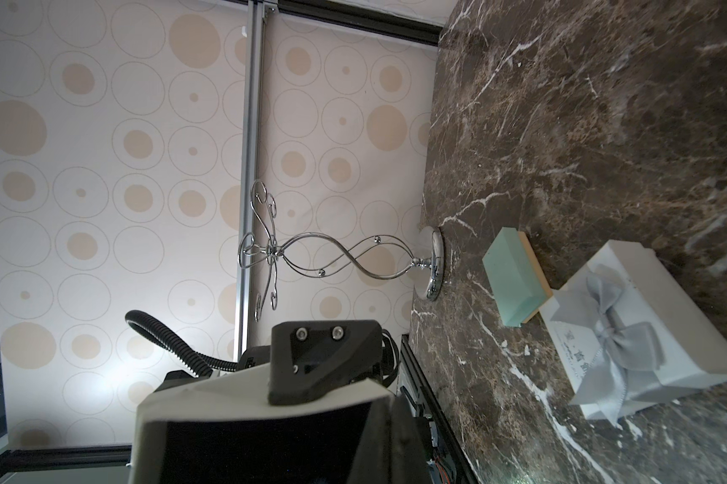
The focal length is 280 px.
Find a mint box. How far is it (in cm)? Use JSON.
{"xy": [512, 280], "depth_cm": 27.0}
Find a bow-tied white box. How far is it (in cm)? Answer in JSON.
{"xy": [636, 329], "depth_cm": 14.7}
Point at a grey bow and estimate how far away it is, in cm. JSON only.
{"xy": [609, 325], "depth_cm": 15.9}
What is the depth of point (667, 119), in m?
0.175
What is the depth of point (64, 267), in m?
0.654
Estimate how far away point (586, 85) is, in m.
0.237
